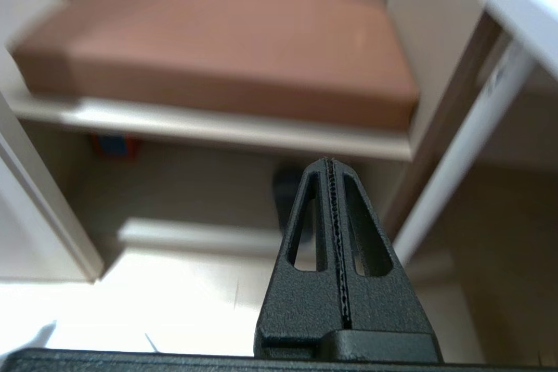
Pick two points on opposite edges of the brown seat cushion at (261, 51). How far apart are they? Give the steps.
Physical size ≈ 63.6 cm
Edges: (34, 28), (408, 66)
Size in pixels = √((408 − 34)² + (66 − 28)²) = 376 px
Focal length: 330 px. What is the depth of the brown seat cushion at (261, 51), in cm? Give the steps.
Distance = focal length × physical size / size in pixels = 330 × 63.6 / 376 = 55.8 cm
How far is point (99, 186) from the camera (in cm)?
86.7
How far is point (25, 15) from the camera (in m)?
0.705
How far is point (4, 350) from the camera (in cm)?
67.4
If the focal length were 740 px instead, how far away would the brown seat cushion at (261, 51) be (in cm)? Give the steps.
Distance = focal length × physical size / size in pixels = 740 × 63.6 / 376 = 125.2 cm
